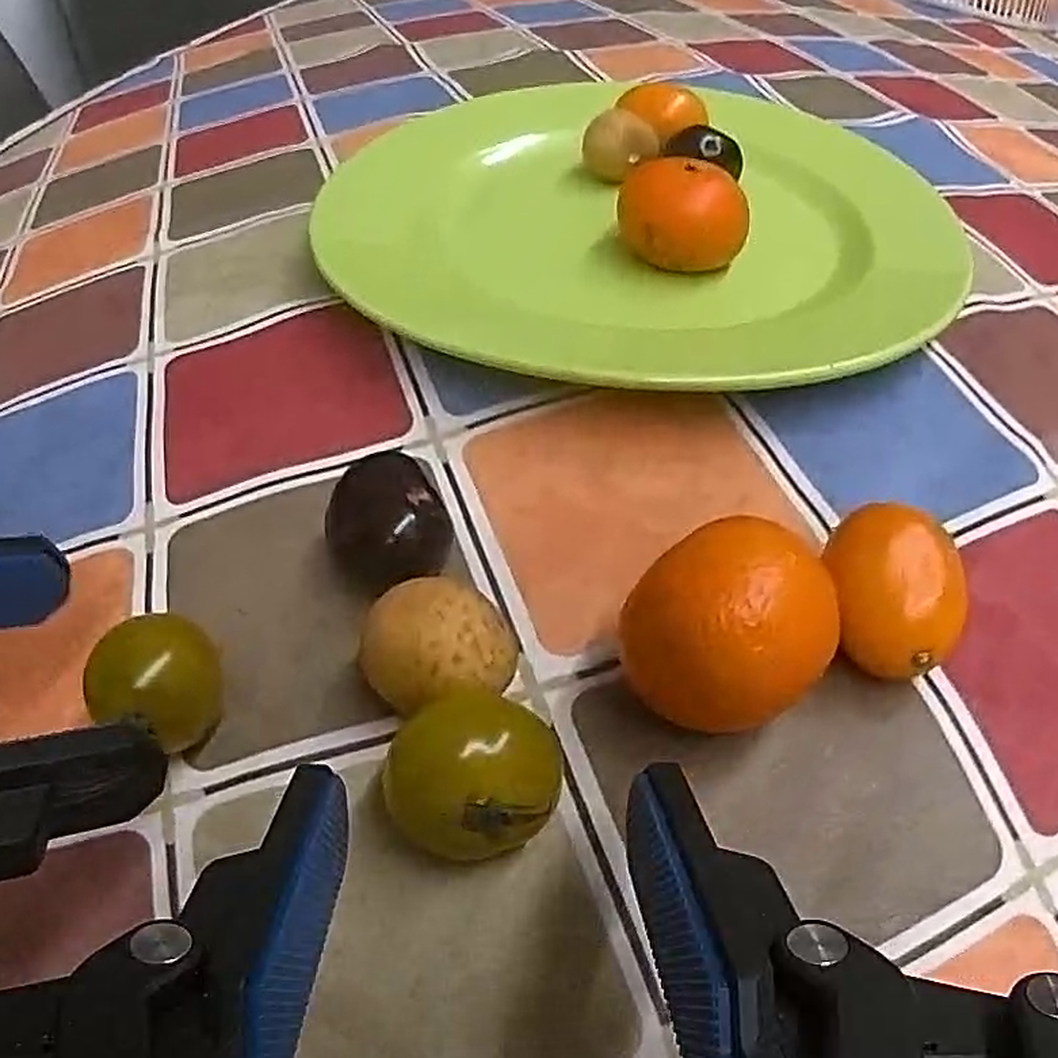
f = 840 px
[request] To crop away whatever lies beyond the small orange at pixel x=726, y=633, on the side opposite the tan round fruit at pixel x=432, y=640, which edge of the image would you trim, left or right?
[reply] right
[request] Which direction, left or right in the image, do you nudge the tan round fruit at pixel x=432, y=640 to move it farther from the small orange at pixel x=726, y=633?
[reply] left
